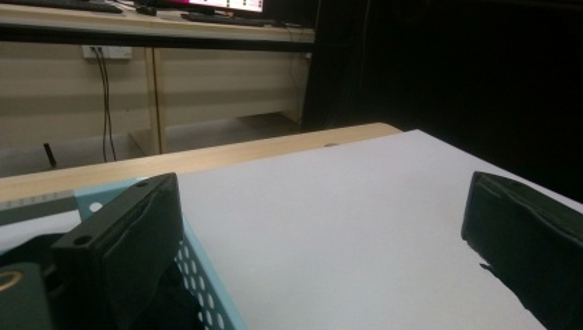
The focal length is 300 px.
**What's the range from the camera to the spot at (x=147, y=238) in cm?**
7

**Along the viewing direction, how far away is the spot at (x=387, y=22) in cm?**
127

**Range to the spot at (x=169, y=255) in cm?**
8

**How far is the spot at (x=136, y=69) from me, looking through this camera in cm?**
127

**What's the camera depth reading for the spot at (x=435, y=81) in cm?**
105

**Quick check: how far is the spot at (x=345, y=215) from the spot at (x=169, y=255) in cm?**
33

**By what amount is the spot at (x=424, y=169) deeper than the spot at (x=345, y=215) in cm?**
15

